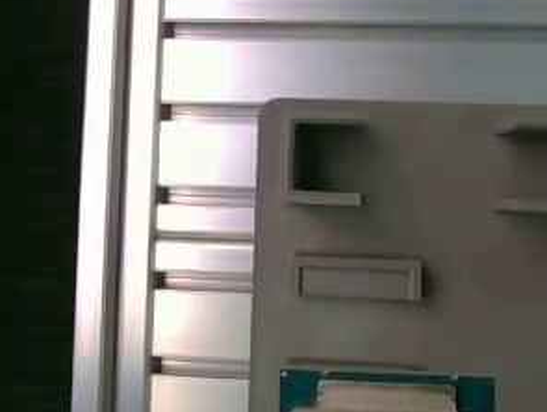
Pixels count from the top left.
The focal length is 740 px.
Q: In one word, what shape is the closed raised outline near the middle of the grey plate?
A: Rectangle
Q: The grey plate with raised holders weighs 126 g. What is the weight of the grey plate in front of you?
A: It weighs 126 g.
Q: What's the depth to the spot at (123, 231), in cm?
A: 35.2 cm.
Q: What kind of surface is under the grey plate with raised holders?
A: It is a silvery metal surface with long parallel grooves.
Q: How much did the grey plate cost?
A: I can't tell from the photo.
